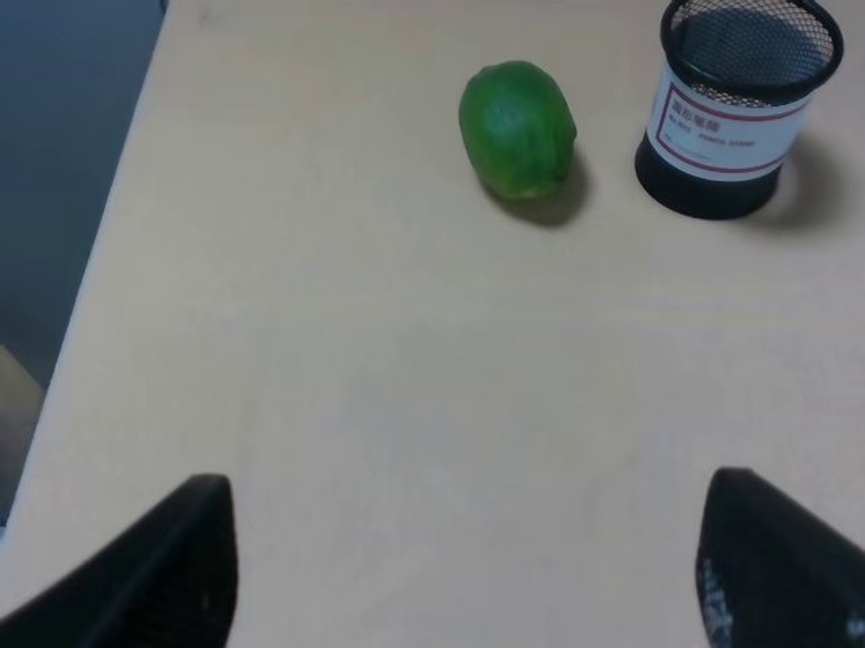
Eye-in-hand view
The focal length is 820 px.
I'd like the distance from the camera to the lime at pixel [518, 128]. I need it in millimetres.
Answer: 406
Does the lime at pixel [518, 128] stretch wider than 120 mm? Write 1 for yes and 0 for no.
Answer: 0
